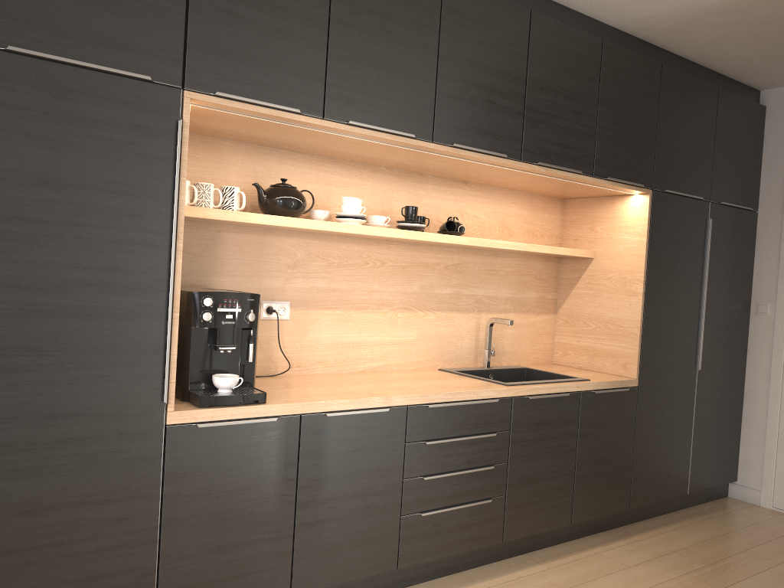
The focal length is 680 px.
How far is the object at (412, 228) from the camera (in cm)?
331.4
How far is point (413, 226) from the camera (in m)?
3.301
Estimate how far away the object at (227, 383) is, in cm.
243.8
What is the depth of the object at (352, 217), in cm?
308.7
